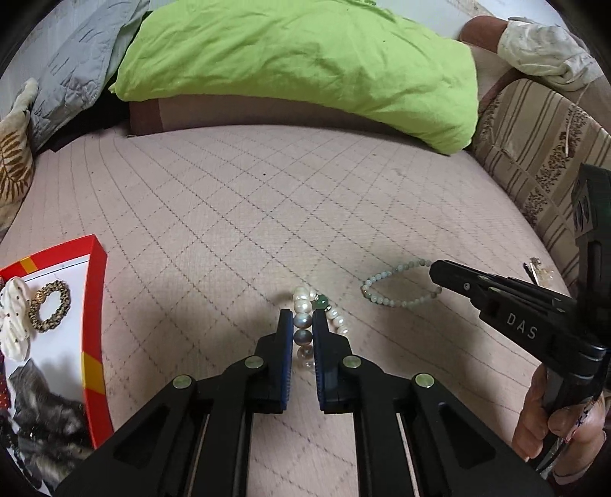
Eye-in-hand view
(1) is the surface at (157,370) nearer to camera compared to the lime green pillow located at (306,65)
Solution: yes
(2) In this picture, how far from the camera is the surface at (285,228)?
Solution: about 9.0 inches
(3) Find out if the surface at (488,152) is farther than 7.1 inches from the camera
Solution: yes
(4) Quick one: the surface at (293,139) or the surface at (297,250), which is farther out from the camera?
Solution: the surface at (293,139)
